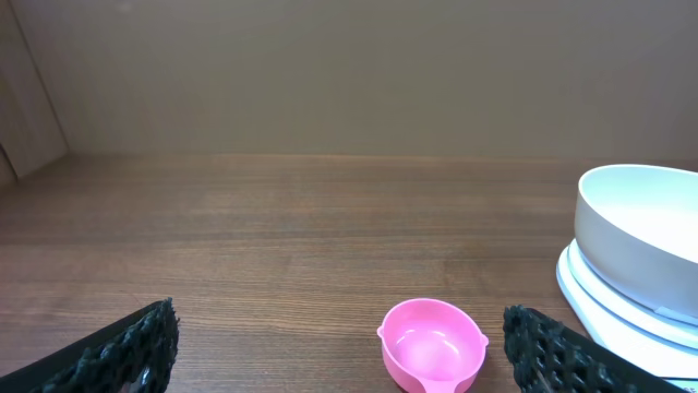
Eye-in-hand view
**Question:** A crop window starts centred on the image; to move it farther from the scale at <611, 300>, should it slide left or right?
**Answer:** Left.

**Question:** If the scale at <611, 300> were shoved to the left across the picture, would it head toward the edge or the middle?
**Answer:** The middle.

